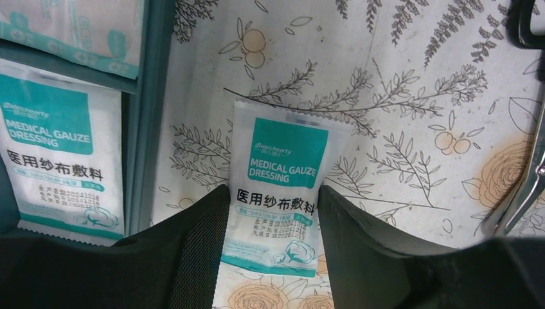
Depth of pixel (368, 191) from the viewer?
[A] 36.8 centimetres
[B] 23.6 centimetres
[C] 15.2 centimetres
C
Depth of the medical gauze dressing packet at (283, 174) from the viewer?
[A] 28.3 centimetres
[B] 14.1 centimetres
B
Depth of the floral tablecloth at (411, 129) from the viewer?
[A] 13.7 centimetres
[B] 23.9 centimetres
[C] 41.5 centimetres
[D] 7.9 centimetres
A
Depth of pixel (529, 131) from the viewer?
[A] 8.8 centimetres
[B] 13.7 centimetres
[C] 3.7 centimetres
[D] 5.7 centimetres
B
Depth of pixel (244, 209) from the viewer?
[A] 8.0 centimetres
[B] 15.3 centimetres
B
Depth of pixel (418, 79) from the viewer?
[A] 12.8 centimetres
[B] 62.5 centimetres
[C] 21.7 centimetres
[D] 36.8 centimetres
A
